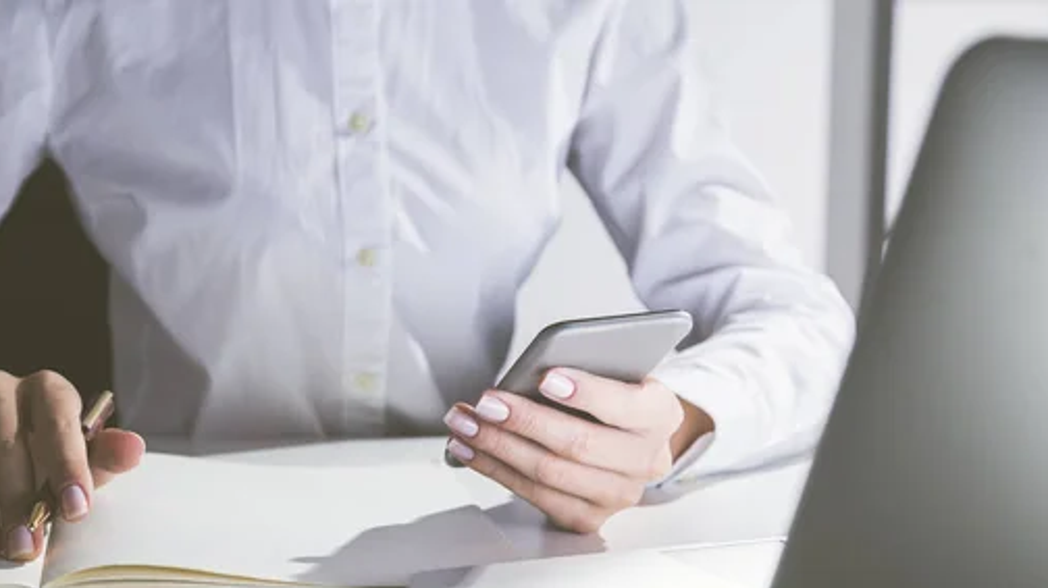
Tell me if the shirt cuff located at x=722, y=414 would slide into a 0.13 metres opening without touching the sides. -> Yes
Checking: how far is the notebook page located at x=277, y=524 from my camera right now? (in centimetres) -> 84.7 centimetres
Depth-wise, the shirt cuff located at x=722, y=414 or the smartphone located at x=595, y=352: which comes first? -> The smartphone
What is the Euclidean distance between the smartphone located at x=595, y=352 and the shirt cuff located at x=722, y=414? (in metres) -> 0.162 metres
